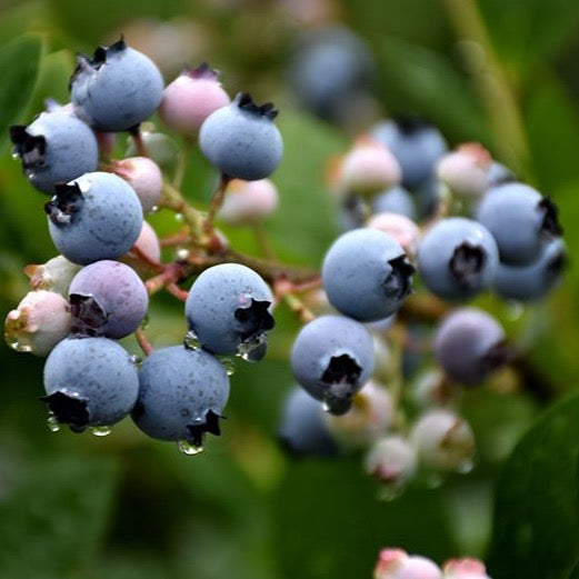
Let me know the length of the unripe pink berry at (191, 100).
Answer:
1.1 centimeters
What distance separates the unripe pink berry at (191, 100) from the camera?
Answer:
29.2 centimeters
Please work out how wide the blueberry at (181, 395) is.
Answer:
1.3 centimeters
